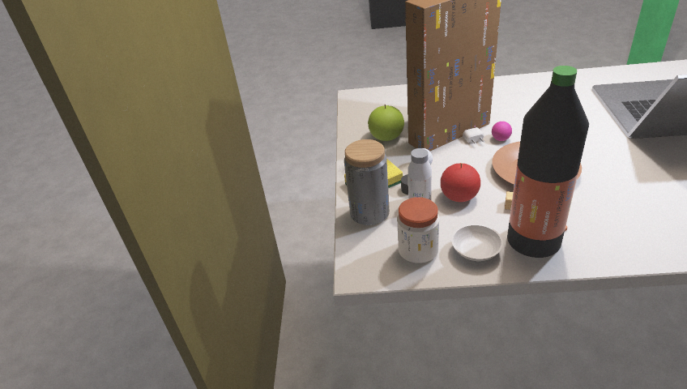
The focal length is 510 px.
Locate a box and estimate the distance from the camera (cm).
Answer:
[450,67], 101.8 cm

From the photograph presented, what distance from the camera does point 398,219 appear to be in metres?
0.835

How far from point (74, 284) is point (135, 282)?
0.793 ft

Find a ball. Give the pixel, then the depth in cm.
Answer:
(501, 130), 108.8 cm

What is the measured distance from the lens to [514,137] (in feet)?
3.686

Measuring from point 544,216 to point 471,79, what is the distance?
39.2 cm

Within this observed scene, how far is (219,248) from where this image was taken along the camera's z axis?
111.3 cm

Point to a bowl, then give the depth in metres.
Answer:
(477,242), 0.879 metres

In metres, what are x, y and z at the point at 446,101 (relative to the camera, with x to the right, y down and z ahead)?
(0.214, -0.192, 1.062)

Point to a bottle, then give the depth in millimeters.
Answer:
[548,167], 734 millimeters

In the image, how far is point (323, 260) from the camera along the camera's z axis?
1932mm

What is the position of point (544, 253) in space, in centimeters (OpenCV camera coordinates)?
(32.7, 9.6, 83.8)

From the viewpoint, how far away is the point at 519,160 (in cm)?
77.5

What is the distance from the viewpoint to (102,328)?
177.9cm

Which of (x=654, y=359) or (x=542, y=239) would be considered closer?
(x=542, y=239)

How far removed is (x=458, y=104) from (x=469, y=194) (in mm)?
242

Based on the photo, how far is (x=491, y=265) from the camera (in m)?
0.842

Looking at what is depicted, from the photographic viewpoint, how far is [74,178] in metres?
2.537

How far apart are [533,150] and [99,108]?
1.943ft

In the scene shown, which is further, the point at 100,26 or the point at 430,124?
the point at 430,124

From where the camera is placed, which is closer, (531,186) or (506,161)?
(531,186)
